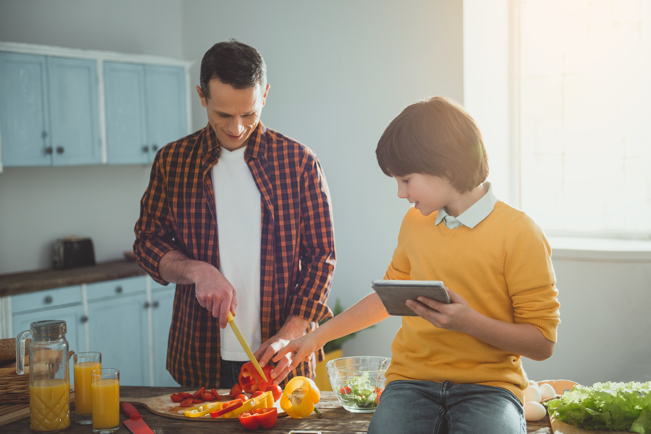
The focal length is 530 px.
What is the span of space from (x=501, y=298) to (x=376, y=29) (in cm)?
249

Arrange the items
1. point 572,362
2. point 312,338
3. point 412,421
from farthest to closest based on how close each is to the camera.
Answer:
point 572,362
point 312,338
point 412,421

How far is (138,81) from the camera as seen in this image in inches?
149

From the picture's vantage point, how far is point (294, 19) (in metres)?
3.70

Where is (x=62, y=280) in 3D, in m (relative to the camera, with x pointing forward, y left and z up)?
(3.29, 1.62, -0.39)

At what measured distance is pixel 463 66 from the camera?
9.53 feet

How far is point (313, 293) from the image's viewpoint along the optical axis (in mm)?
1720

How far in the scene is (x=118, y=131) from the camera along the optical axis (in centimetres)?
371

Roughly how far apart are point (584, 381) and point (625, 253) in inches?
27.7

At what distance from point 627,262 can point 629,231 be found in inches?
15.7

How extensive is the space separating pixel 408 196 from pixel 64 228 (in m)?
3.29

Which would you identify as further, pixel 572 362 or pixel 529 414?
pixel 572 362

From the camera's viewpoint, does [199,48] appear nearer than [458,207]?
No

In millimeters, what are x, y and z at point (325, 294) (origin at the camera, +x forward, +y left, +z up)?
(1754, 1, -256)

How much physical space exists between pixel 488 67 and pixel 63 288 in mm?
2886

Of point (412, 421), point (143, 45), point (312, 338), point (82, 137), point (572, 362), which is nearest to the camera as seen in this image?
point (412, 421)

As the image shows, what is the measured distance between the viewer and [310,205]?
1782mm

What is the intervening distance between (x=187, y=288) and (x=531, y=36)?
2532 mm

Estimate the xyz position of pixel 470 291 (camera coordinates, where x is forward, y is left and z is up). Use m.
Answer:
(1.22, -0.33, -0.17)

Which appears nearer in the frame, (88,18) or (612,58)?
(612,58)

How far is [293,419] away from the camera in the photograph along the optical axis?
1.34m

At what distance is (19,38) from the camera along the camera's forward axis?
3584 millimetres

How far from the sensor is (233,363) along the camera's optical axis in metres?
1.75
